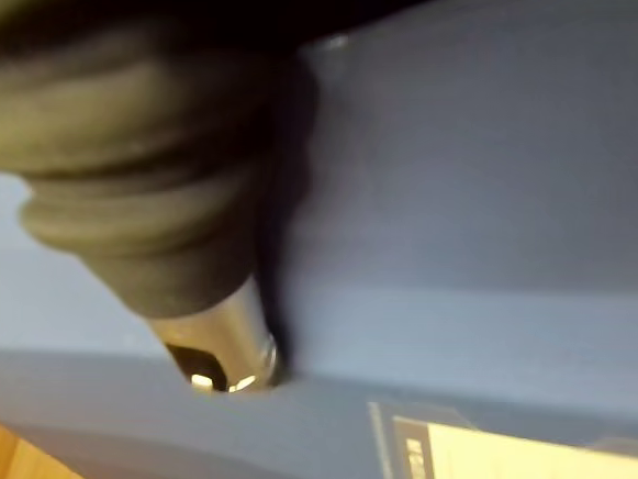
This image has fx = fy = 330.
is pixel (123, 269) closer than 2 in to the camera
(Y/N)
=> N
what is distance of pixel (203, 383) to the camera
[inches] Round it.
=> Estimated at 5 in.
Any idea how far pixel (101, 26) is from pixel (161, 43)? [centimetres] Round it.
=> 1 cm
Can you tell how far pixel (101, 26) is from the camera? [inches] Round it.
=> 2 in from the camera.
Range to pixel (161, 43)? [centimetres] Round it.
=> It's 6 cm away.
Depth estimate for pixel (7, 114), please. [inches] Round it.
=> Estimated at 3 in.
